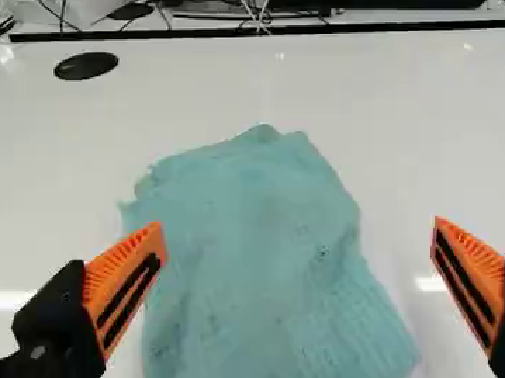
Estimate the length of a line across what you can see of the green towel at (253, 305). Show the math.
Physical span: about 15.3 cm
Edges: (143, 330), (374, 280)
Apparent span = sqrt((374 - 143)^2 + (330 - 280)^2) = 236 px
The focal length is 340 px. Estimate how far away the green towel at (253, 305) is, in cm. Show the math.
Distance = focal length * physical span / apparent span = 340 * 15.3 / 236 = 22.0 cm
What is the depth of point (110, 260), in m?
0.141
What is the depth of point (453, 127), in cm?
39.6
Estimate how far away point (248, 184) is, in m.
0.293
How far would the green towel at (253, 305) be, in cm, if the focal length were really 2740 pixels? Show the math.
Distance = focal length * physical span / apparent span = 2740 * 15.3 / 236 = 177.6 cm
